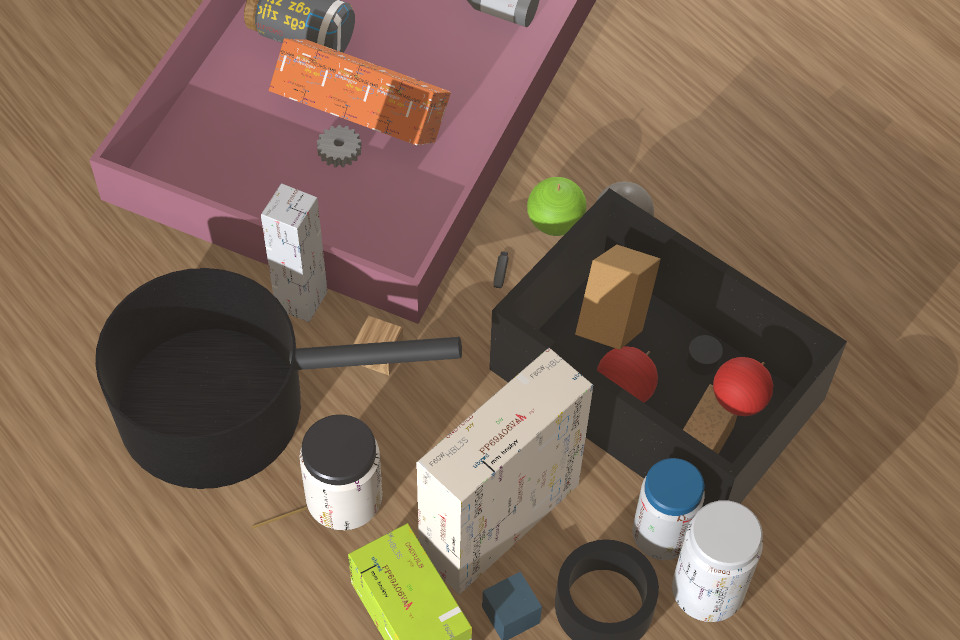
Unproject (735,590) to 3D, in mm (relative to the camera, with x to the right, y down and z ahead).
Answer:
(243, 257, 1624)

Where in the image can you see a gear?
[342,140]

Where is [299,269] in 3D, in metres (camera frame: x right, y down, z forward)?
(-0.188, -0.053, 1.779)

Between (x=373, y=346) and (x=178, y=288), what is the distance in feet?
0.760

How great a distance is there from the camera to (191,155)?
1.981 meters

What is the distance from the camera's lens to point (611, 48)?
6.830 feet

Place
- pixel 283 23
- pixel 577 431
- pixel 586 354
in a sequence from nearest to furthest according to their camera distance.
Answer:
pixel 577 431
pixel 586 354
pixel 283 23

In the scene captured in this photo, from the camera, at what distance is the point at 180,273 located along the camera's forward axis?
5.779ft

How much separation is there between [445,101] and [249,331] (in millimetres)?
360

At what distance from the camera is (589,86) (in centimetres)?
205.0

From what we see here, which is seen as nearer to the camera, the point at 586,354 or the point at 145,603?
the point at 145,603

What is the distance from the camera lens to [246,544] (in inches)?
67.95

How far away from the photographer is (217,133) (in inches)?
78.67

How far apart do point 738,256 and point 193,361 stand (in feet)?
2.024

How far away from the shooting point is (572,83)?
80.77 inches

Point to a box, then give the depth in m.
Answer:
(502, 469), 1.549 m

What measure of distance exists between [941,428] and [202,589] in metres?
0.789

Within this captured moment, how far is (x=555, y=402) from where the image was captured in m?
1.578

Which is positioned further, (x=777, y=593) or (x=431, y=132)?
(x=431, y=132)
